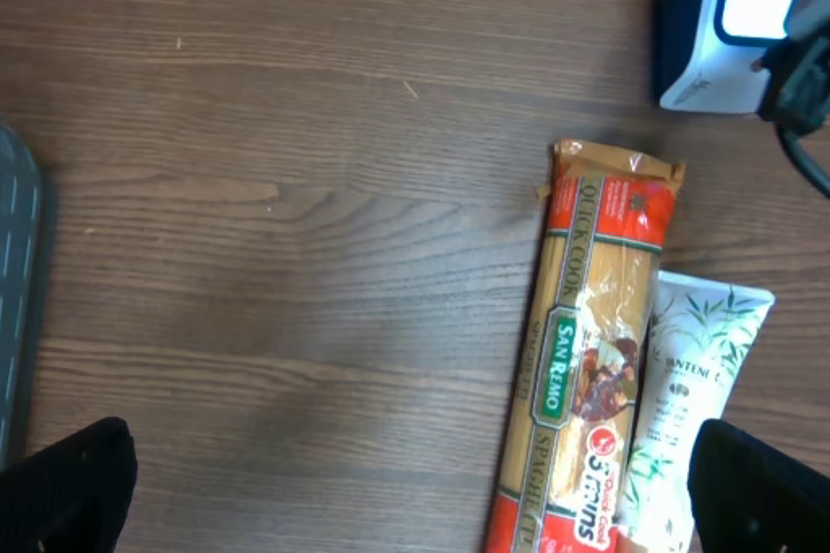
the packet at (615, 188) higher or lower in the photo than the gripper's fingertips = higher
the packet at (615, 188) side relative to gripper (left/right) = right
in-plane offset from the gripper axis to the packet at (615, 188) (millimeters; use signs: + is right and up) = [143, -41]
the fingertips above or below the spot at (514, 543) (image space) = above
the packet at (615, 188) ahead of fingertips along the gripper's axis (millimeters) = 276
